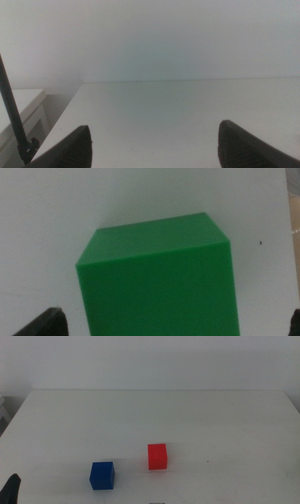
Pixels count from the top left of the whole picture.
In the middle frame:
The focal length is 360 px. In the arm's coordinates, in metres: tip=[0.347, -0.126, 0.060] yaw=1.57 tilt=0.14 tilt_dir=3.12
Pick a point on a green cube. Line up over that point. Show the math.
Green cube: at (159, 298)
Where the gripper would land: (179, 330)
Gap right in the image ~ -0.007 m
Gap up in the image ~ 0.012 m
Image right, in the arm's axes = (cos(yaw), sin(yaw)) = (cos(1.57), sin(1.57)) = (0.001, 1.000)
Image up, in the arm's axes = (-sin(yaw), cos(yaw)) = (-1.000, 0.001)
Move = gap right * image right + gap up * image up = -0.007 * (0.001, 1.000) + 0.012 * (-1.000, 0.001) = (-0.012, -0.007) m
New position = tip + move = (0.347, -0.126) + (-0.012, -0.007) = (0.335, -0.133) m
Distance to move = sqrt((-0.012)**2 + (-0.007)**2) = 0.014 m
Lined up before moving (within 0.02 m)? 0.014 < 0.02, so yes
